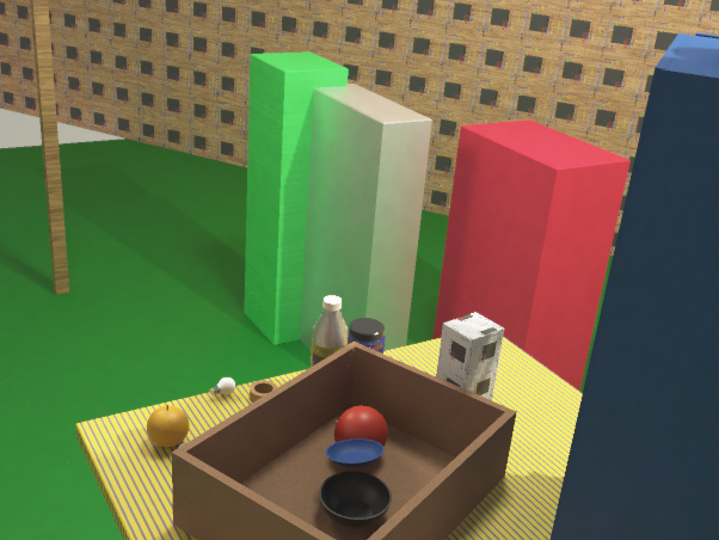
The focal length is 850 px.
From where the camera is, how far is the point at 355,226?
290.4 cm

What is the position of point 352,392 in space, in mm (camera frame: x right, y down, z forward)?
(-11, 205, 1429)

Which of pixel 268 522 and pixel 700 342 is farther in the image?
pixel 268 522

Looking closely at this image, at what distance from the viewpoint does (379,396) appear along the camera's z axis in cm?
139.6

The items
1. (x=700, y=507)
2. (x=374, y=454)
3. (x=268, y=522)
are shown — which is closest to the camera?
(x=700, y=507)

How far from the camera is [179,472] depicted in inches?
43.78

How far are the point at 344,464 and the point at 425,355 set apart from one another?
475mm

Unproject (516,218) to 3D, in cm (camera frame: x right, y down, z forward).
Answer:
(52.2, -17.2, 283.2)

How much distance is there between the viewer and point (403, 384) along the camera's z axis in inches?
53.42

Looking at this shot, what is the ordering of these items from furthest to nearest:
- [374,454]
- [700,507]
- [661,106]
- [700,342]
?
[374,454] → [700,507] → [700,342] → [661,106]

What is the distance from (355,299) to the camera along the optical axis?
2983 millimetres

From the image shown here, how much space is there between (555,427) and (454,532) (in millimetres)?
337

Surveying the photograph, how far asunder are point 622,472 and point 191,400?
0.739 m

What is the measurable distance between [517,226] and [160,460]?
181.1cm

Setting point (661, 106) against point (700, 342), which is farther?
point (700, 342)

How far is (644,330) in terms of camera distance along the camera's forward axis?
90.0cm

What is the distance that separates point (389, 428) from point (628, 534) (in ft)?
1.577

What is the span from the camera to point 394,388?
53.96 inches

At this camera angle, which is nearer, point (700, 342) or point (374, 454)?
point (700, 342)

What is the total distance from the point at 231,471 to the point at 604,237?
1.990 m

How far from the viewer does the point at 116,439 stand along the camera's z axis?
1319 millimetres

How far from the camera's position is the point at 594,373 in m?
0.941

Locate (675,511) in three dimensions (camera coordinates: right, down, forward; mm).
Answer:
(357, 273, 962)
